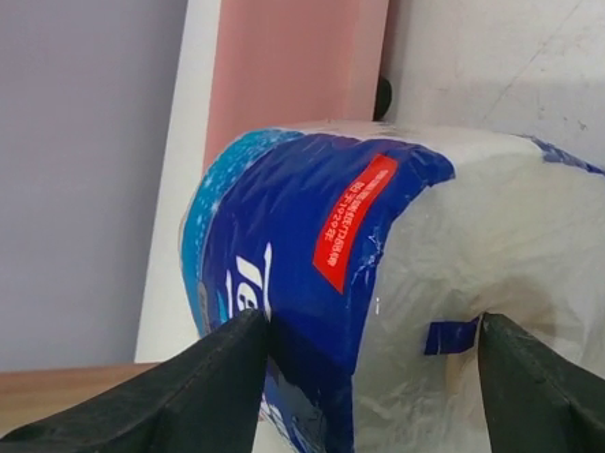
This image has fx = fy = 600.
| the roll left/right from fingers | 0.2cm to the right |
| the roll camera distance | 11.7cm |
